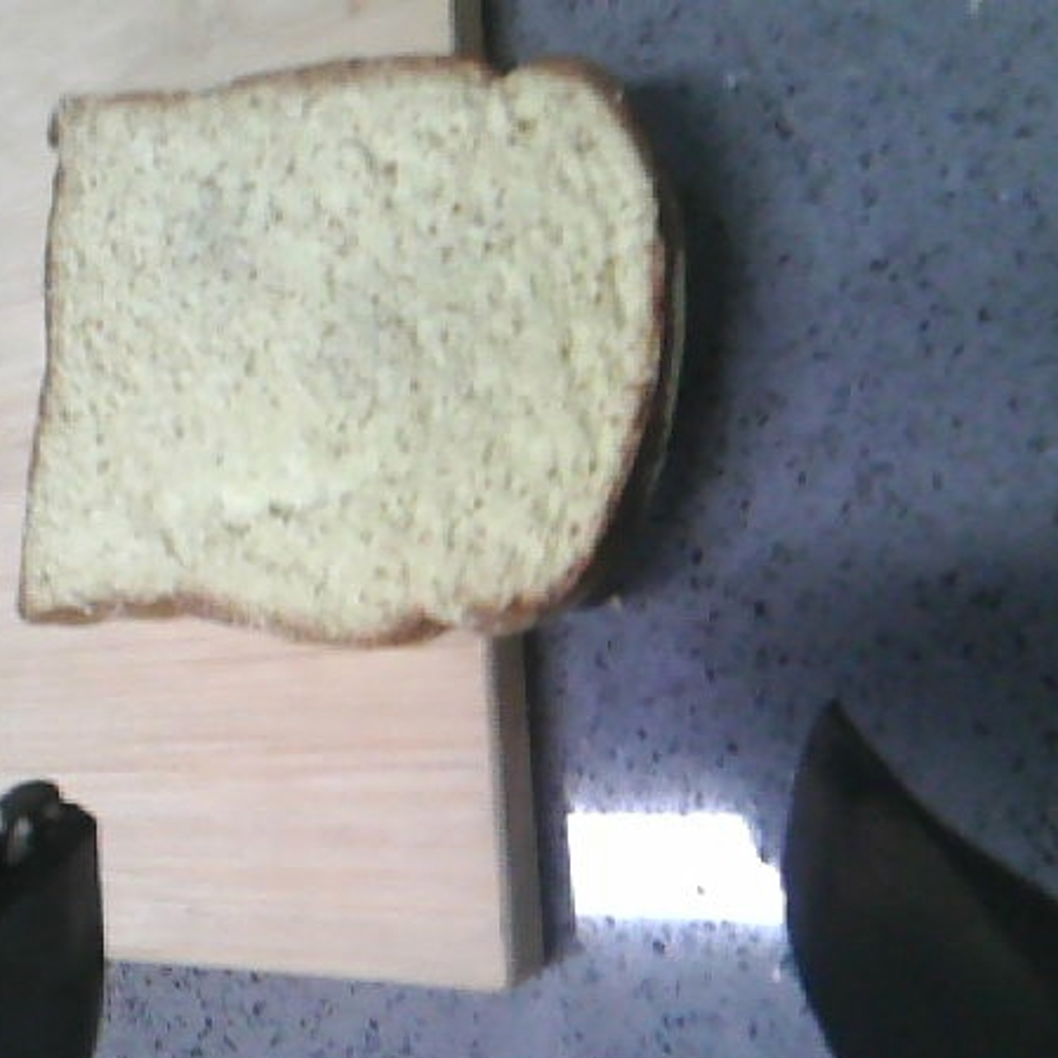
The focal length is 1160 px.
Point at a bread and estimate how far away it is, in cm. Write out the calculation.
Location: (356, 293)
Edge pixels: (329, 638), (369, 62)
Apparent size = sqrt((369 - 329)**2 + (638 - 62)**2) = 577 px
True size ~ 11.2 cm
Distance from the camera = focal length * true size / apparent size = 1160 * 11.2 / 577 = 22.5 cm
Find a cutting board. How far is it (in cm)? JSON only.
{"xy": [314, 811], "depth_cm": 24.0}
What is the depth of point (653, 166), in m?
0.20
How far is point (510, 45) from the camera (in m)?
0.25
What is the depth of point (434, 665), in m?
0.23
